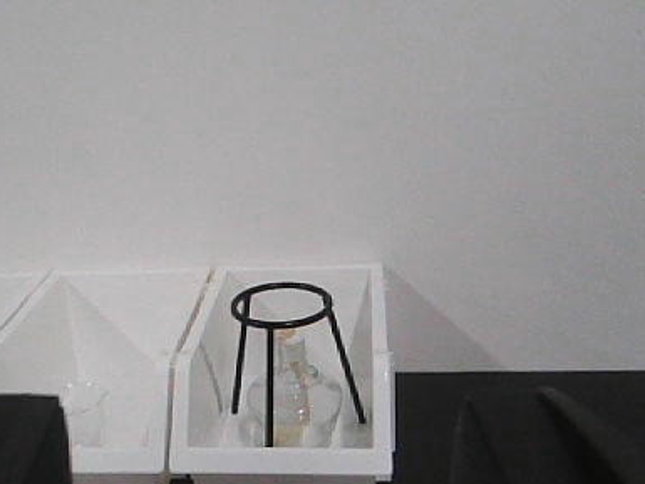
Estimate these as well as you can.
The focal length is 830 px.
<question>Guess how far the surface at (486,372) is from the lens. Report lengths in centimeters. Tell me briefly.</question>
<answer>About 79.4 centimetres from the camera.</answer>
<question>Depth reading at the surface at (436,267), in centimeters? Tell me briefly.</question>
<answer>Looks like 76.2 centimetres.</answer>
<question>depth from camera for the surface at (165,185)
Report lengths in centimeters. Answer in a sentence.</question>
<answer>I'd estimate 74.3 centimetres.</answer>
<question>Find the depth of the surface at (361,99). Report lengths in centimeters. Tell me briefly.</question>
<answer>Around 71.1 centimetres.</answer>
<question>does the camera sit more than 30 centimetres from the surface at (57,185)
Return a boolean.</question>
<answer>true</answer>
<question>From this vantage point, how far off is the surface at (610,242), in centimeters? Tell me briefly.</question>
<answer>74.9 centimetres or so.</answer>
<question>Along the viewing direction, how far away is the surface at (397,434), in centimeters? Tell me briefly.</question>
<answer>70.2 centimetres, roughly.</answer>
